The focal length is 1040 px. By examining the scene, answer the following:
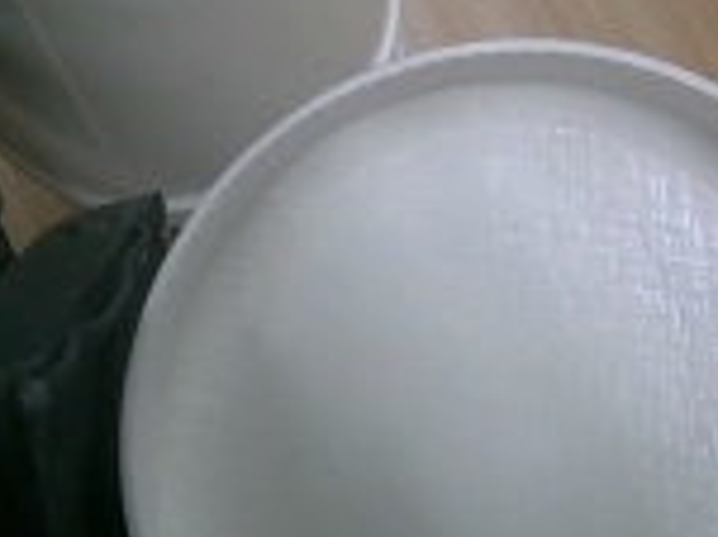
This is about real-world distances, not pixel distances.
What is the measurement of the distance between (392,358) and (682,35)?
29.5 centimetres

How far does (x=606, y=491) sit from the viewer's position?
7.7 cm

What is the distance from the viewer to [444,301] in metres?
0.080

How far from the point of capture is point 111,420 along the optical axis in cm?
8.0

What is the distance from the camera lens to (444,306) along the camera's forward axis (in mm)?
80

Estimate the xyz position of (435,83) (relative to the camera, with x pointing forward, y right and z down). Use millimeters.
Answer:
(82, 6, -15)

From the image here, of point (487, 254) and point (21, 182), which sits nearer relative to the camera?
point (487, 254)

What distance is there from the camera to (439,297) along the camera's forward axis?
0.264 feet

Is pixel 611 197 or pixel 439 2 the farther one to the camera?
pixel 439 2

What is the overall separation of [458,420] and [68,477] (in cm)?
2.8

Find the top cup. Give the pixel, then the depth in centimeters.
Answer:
(534, 425), 7.9 centimeters

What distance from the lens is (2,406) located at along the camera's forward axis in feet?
0.224

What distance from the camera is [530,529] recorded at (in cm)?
7.8

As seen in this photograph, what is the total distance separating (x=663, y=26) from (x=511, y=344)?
292 mm

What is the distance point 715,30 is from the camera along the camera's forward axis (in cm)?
34.1

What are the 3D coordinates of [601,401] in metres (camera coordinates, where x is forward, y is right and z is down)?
(0.078, 0.019, 0.010)

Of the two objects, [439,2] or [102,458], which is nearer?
[102,458]
